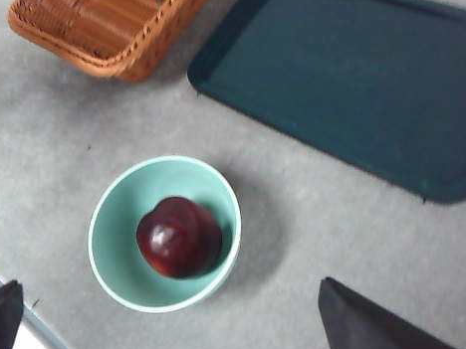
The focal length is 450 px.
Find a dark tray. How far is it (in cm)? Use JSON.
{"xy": [343, 68], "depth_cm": 38.7}
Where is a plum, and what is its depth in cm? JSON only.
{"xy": [175, 237], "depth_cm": 31.9}
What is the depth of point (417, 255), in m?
0.314
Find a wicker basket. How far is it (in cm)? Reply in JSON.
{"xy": [95, 18], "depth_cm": 51.7}
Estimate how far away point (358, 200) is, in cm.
34.2
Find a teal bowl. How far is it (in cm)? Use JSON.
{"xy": [109, 248], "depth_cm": 36.9}
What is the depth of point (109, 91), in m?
0.475
